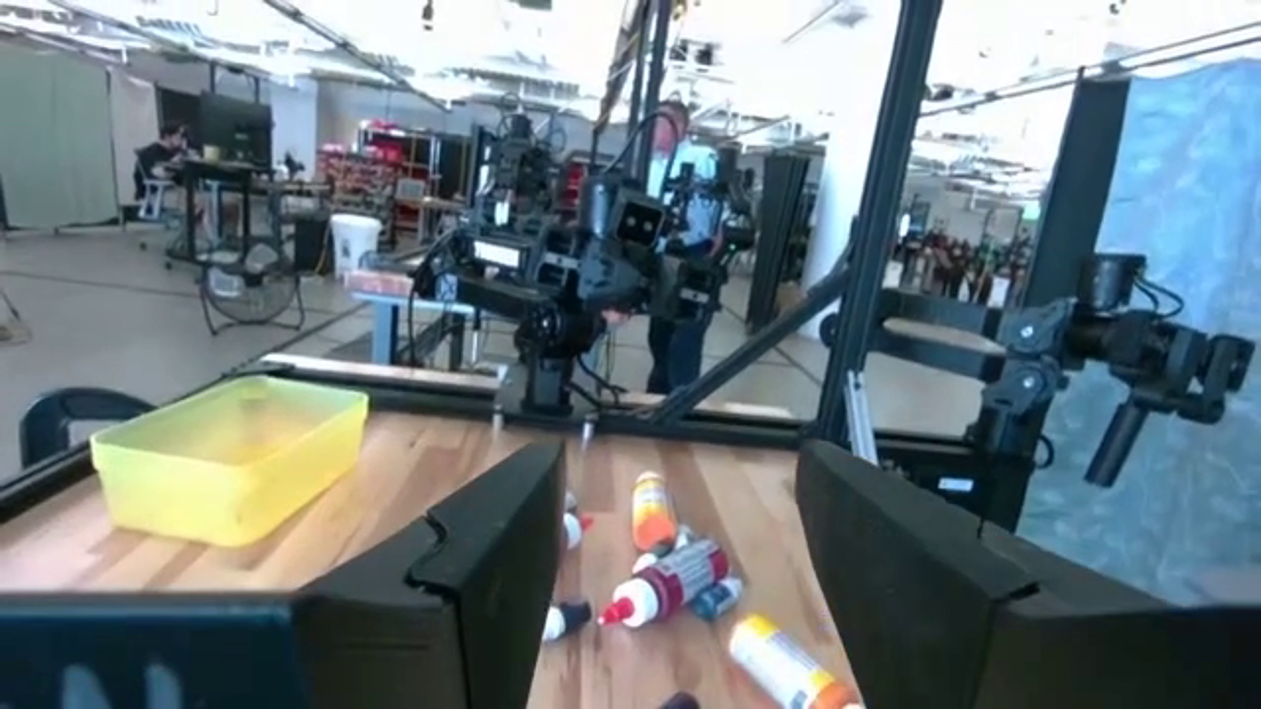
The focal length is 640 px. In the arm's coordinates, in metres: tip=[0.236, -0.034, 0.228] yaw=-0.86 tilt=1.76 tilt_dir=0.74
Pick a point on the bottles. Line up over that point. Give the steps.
Bottles: at (670, 572)
Spot straight below the gripper: below the image
Offset right in the image: about 0.037 m
Offset up in the image: about 0.313 m
Image right, in the arm's axes = (cos(yaw), sin(yaw)) = (cos(-0.86), sin(-0.86)) = (0.652, -0.758)
Image up, in the arm's axes = (-sin(yaw), cos(yaw)) = (0.758, 0.652)
Move = offset right * image right + offset up * image up = 0.037 * (0.652, -0.758) + 0.313 * (0.758, 0.652) = (0.261, 0.176) m
Goal = tip + move = (0.236, -0.034) + (0.261, 0.176) = (0.497, 0.142) m
Length of the move = sqrt(0.261^2 + 0.176^2) = 0.315 m
Already lined up (within 0.02 m)? 0.315 >= 0.02, so no
